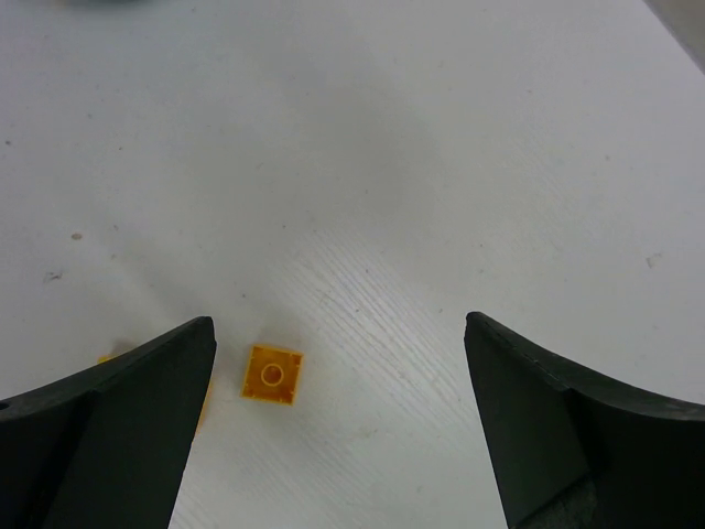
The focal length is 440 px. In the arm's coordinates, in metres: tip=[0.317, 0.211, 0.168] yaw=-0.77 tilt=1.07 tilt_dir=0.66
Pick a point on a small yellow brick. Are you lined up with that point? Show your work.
Small yellow brick: pixel (273, 374)
Going straight down, the gripper lands at: (297, 336)
Gap right in the picture ≈ -0.016 m
Gap up in the picture ≈ -0.024 m
Picture right, in the arm's axes = (cos(yaw), sin(yaw)) = (cos(-0.77), sin(-0.77)) = (0.718, -0.696)
Picture up, in the arm's axes = (-sin(yaw), cos(yaw)) = (0.696, 0.718)
Move = gap right × picture right + gap up × picture up = -0.016 × (0.718, -0.696) + (-0.024) × (0.696, 0.718) = (-0.028, -0.006) m
Goal = tip + move = (0.317, 0.211) + (-0.028, -0.006) = (0.289, 0.205) m
Distance to move = √((-0.028)² + (-0.006)²) = 0.029 m
Lined up (within 0.02 m)? 0.029 ≥ 0.02, so no
